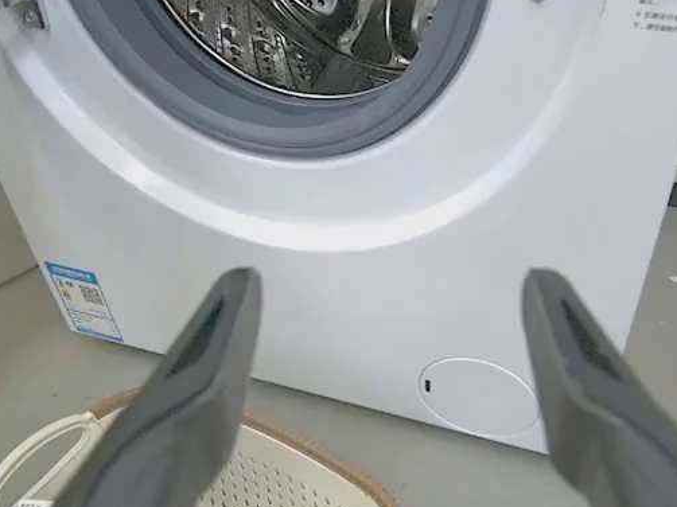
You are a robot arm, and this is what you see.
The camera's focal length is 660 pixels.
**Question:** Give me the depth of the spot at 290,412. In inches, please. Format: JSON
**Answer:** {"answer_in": 29.1}

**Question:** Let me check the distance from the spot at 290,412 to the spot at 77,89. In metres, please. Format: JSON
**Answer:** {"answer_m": 0.393}

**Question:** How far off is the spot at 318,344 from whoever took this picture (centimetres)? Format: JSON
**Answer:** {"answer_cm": 65.5}

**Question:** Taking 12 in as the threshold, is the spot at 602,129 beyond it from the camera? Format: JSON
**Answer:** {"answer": true}

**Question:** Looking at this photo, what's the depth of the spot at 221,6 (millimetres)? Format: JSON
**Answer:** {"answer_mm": 717}

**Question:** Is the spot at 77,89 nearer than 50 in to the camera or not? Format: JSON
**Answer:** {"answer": true}

